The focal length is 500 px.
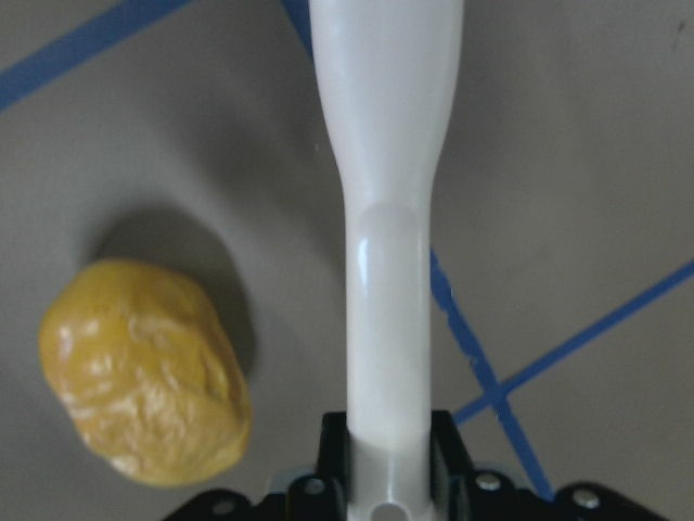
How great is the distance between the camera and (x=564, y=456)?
306 mm

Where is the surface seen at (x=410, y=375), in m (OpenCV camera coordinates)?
(0.016, 0.033, 0.139)

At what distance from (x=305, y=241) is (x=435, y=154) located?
3.55 inches

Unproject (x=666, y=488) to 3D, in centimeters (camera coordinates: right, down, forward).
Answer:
(21.8, 16.1, 34.6)

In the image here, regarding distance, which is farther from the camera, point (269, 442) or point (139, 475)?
point (269, 442)

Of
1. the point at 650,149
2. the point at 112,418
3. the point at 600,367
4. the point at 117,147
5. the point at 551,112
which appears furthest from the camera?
the point at 600,367

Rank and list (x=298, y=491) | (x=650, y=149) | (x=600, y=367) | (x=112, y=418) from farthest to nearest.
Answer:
(x=600, y=367), (x=650, y=149), (x=112, y=418), (x=298, y=491)

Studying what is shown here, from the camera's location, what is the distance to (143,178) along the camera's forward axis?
0.189 metres

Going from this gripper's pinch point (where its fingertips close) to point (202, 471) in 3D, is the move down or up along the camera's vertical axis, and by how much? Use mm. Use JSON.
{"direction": "down", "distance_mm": 19}

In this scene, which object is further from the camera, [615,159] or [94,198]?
[615,159]

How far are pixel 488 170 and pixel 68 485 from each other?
0.240 m

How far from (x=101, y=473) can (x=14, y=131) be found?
0.154 meters

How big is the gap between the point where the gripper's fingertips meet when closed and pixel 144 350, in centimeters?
8.3

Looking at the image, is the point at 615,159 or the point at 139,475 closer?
the point at 139,475

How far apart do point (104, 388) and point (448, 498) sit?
108 millimetres

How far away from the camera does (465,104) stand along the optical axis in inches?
8.40

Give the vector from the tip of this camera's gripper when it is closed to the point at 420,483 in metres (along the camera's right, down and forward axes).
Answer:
(0.008, 0.004, -0.018)

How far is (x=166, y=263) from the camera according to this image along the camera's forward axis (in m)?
0.203

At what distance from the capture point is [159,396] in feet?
0.536

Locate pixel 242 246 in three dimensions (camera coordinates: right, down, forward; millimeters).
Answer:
(-46, -4, 209)

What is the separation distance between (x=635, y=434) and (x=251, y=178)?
0.287 m

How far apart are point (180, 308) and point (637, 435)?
0.971ft

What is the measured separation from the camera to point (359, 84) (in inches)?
5.18

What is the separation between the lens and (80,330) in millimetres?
156

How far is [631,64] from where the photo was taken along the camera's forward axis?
22.7 centimetres

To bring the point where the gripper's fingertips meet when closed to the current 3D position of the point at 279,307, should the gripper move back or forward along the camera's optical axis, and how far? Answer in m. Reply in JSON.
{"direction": "forward", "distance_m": 0.064}

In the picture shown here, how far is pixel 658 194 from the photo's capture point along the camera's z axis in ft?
0.847
